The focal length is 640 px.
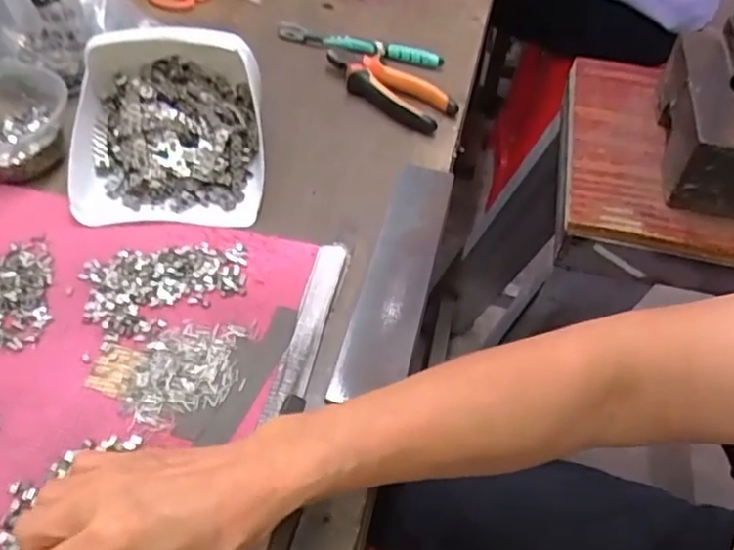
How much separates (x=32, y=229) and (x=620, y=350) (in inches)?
17.03

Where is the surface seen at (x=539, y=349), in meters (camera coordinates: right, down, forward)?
(0.103, 0.044, 0.378)

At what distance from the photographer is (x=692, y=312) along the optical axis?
0.355 metres

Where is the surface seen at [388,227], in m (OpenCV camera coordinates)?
(0.018, -0.040, 0.531)

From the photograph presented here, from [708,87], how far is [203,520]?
1.989 ft

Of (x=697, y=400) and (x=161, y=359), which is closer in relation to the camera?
(x=697, y=400)

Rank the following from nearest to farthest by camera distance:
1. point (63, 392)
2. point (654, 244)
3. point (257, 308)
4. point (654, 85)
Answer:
point (63, 392)
point (257, 308)
point (654, 244)
point (654, 85)

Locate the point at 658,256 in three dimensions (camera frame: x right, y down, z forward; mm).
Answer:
(279, -18, 605)

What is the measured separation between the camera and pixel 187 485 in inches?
12.26

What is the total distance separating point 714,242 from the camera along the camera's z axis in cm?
59.0

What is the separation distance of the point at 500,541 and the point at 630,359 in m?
0.219

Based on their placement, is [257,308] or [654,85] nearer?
[257,308]

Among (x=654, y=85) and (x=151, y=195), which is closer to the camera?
(x=151, y=195)

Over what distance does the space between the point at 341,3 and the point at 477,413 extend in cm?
59.9

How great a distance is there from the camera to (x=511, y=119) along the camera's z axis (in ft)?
5.772

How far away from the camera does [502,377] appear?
361mm

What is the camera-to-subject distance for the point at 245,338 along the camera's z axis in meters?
0.449

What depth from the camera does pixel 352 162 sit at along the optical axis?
1.922 ft

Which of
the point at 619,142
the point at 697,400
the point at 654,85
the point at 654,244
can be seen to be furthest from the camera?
the point at 654,85

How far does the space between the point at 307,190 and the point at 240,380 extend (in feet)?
0.664

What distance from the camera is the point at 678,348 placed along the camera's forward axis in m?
0.337

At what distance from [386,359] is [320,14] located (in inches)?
19.69

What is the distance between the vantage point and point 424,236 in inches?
20.71
